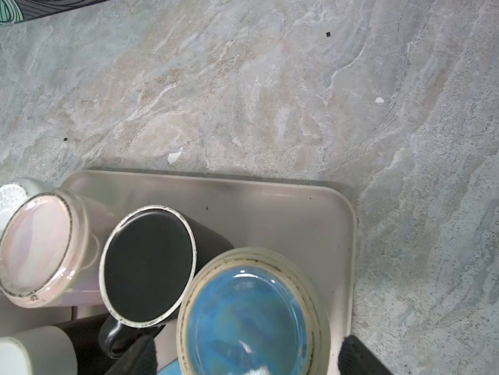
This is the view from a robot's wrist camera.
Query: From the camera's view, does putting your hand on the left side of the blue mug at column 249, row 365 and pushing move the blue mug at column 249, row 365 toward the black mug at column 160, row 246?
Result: No.
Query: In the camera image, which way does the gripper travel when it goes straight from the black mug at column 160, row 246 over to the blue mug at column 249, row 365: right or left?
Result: Right.
